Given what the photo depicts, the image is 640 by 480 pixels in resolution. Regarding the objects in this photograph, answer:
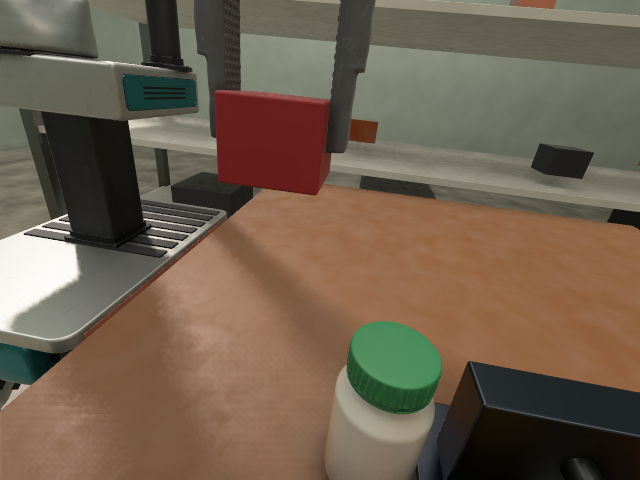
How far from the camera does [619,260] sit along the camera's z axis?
0.552 metres

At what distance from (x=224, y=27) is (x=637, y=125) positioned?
534.7cm

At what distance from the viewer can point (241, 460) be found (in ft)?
0.669

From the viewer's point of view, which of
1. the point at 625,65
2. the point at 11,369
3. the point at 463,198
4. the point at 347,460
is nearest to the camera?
the point at 347,460

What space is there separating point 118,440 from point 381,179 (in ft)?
6.633

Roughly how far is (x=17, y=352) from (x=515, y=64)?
4745mm

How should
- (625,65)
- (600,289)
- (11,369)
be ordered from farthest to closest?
1. (625,65)
2. (11,369)
3. (600,289)

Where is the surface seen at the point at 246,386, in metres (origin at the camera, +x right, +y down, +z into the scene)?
(-0.059, 0.117, 0.254)

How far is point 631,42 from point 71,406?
210.2 cm

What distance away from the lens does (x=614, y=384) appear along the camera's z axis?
29.3cm

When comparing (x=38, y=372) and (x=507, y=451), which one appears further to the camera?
(x=38, y=372)

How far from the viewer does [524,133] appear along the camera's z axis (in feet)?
12.970

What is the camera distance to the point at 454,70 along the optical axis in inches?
149.45

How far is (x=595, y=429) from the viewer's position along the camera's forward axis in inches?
5.83

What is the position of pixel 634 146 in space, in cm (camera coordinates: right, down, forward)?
(379.4, -112.8, 382.6)

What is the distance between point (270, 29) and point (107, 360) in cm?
222.8

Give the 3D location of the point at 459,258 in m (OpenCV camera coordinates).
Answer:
(0.220, 0.029, 0.499)

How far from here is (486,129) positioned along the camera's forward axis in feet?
13.128

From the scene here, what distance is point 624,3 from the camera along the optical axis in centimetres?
331.5

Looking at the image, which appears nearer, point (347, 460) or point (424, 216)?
point (347, 460)

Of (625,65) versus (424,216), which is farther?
(625,65)

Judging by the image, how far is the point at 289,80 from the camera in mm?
4127

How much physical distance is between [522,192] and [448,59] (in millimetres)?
3101
